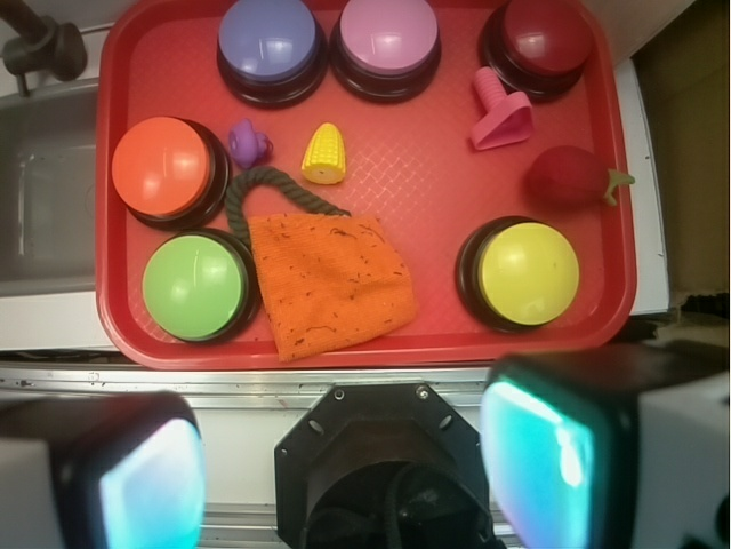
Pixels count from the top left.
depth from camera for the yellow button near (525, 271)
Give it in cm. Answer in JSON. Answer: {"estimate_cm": 25.5}
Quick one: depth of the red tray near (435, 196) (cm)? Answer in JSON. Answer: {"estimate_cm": 29.3}
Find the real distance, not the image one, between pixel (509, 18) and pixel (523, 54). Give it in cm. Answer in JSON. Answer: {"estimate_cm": 3.0}
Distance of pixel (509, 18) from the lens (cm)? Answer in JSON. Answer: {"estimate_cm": 26.5}
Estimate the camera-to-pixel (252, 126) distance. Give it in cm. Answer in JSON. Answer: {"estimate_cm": 29.4}
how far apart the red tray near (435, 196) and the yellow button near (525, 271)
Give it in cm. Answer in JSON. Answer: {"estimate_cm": 8.8}
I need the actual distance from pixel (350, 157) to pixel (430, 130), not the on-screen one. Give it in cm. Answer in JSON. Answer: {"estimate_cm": 6.7}
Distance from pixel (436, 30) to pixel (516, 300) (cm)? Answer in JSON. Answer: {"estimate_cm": 20.2}
